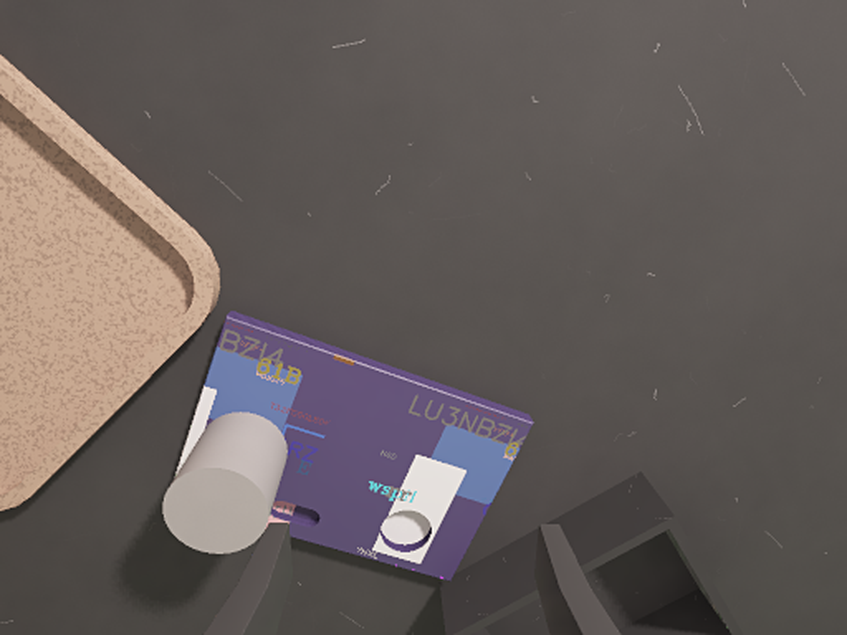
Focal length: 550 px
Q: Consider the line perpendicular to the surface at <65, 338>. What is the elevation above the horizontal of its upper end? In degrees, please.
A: 90
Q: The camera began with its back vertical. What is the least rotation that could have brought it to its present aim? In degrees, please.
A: 71
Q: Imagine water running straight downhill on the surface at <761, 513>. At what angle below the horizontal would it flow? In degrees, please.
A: 0
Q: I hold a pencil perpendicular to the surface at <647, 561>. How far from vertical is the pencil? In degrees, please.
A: 0
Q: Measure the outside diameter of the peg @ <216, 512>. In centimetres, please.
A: 4
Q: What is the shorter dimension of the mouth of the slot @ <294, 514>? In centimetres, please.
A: 1
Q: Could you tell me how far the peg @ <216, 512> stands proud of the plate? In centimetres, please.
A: 4
